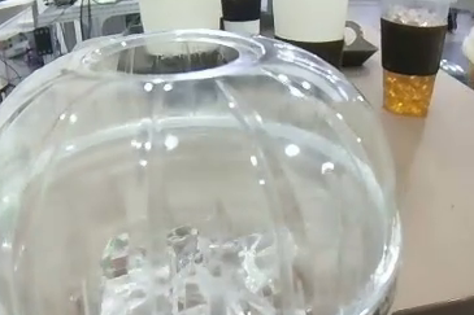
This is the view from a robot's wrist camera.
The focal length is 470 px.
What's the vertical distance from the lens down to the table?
204mm
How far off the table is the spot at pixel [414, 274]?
0mm
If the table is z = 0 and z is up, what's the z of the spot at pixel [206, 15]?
127mm
